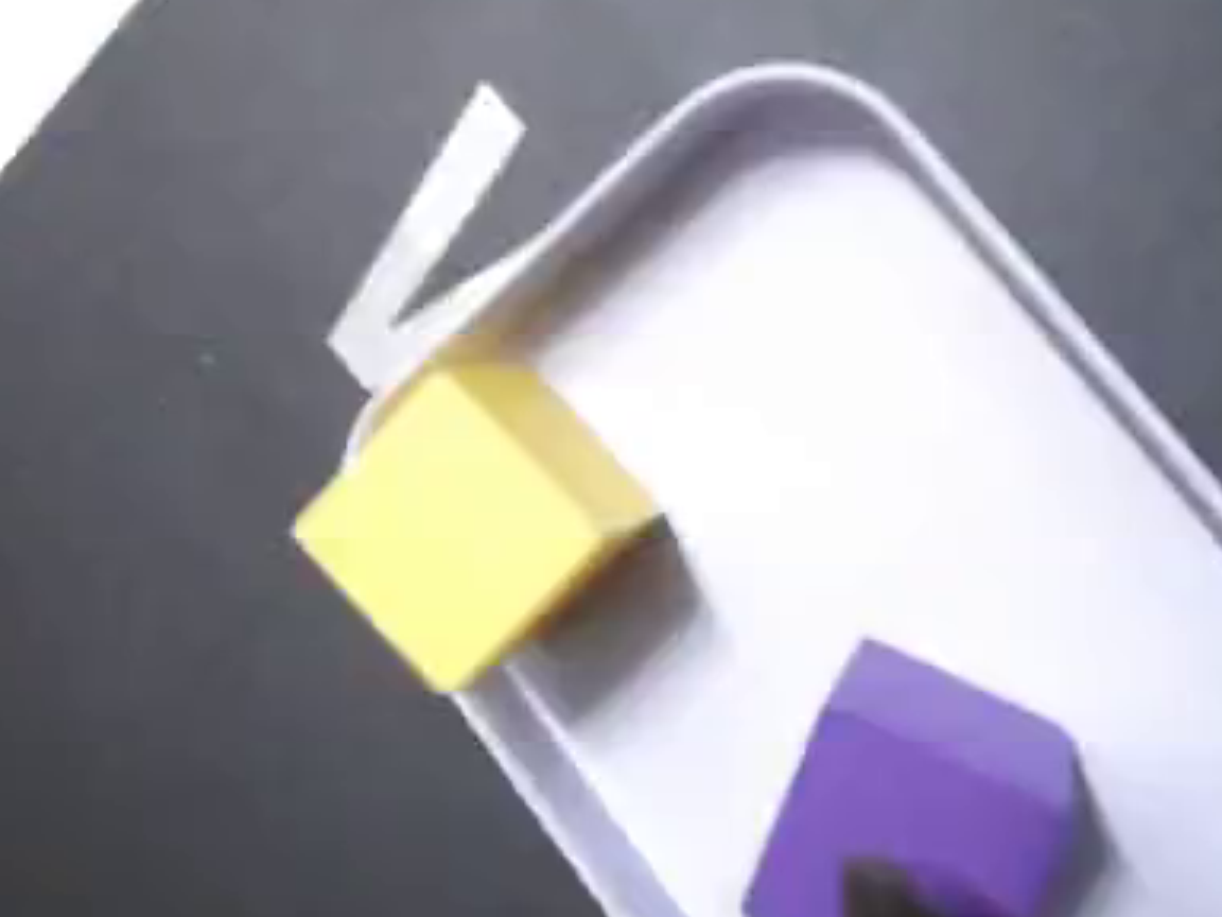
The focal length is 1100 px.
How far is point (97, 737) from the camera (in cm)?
17.9
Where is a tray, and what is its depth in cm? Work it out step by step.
Pixel: (1023, 405)
Endpoints: (591, 886), (1160, 415)
Span in pixels = √((1160 - 591)² + (886 - 415)²) = 739 px
Real span ≈ 9.2 cm
Depth = focal length × real span / span in pixels = 1100 × 9.2 / 739 = 13.7 cm
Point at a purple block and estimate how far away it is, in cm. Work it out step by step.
Pixel: (927, 803)
Endpoints: (793, 775), (1054, 893)
Span in pixels = √((1054 - 793)² + (893 - 775)²) = 286 px
Real span ≈ 2.9 cm
Depth = focal length × real span / span in pixels = 1100 × 2.9 / 286 = 11.2 cm
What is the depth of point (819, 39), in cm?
13.6
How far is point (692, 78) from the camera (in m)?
0.14
